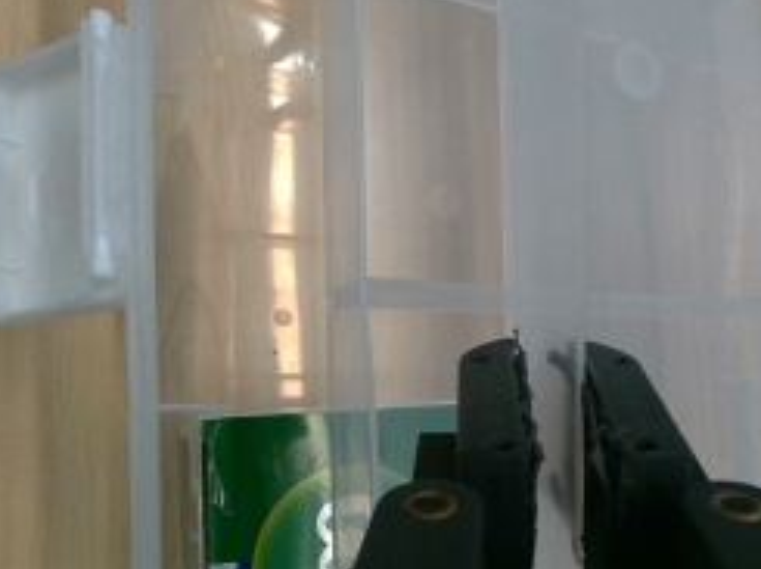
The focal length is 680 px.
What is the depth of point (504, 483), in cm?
7.6
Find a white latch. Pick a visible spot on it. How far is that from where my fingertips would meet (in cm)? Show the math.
Where the fingertips would meet: at (537, 393), depth ≈ 11.2 cm
White latch: at (51, 160), depth ≈ 17.5 cm
Forward = object depth − fingertip depth = 17.5 − 11.2 = 6.3 cm
Right of the fingertips ≈ -12.2 cm
Down from the fingertips ≈ -5.7 cm
Total distance = √(forward² + right² + down²) = √(6.3² + (-12.2)² + (-5.7)²) = 14.9 cm
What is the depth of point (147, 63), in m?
0.157
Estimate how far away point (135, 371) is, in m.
0.147
